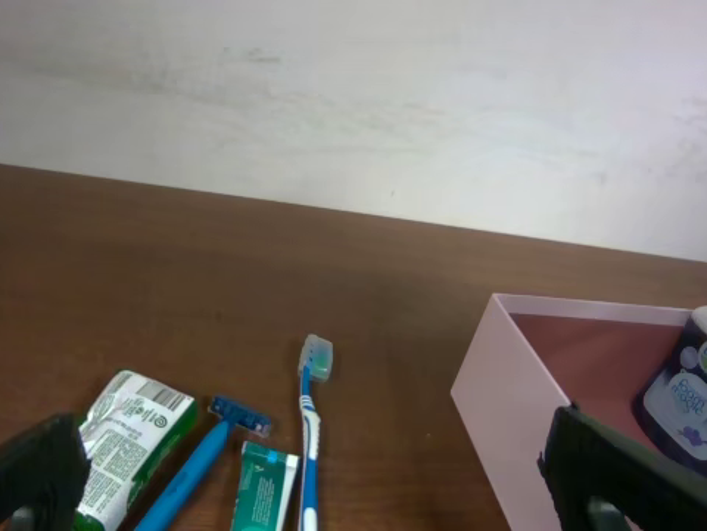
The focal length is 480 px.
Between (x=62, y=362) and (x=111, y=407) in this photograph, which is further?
(x=62, y=362)

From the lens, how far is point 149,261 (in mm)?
440

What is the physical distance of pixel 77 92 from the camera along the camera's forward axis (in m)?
0.533

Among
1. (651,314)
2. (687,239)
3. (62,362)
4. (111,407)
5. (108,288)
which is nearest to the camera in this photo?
(111,407)

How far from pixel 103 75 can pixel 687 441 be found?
2.102 ft

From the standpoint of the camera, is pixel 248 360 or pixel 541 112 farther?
pixel 541 112

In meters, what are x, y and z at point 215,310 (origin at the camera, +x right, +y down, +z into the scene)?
(-0.117, 0.038, 0.399)

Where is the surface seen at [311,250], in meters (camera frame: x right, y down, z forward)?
(-0.047, -0.017, 0.525)

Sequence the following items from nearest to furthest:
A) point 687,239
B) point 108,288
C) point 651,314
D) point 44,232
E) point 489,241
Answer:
point 651,314
point 108,288
point 44,232
point 489,241
point 687,239

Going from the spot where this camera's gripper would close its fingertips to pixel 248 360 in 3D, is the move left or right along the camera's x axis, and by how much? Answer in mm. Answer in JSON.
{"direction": "left", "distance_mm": 71}

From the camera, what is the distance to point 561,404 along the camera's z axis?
0.246m

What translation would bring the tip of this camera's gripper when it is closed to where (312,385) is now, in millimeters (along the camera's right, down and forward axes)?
(-22, 53, 251)

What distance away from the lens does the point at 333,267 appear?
1.647 feet

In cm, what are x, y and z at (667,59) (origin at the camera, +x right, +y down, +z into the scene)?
(36.3, -23.8, 57.6)

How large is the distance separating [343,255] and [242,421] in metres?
0.266

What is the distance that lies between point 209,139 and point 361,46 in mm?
209

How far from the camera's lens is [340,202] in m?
0.633

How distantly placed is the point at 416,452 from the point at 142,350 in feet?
0.673

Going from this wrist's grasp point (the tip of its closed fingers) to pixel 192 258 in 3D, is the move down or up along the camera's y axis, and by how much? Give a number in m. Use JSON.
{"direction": "up", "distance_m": 0.040}

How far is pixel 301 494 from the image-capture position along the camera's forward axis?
26.7 centimetres

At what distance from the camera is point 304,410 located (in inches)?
12.20

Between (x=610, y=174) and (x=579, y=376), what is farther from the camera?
(x=610, y=174)

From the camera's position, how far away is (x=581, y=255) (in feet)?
2.181

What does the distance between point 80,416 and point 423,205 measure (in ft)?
1.577

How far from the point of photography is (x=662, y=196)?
0.670m

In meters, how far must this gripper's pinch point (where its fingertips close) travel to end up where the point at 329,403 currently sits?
0.248

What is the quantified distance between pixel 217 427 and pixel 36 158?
48.4cm
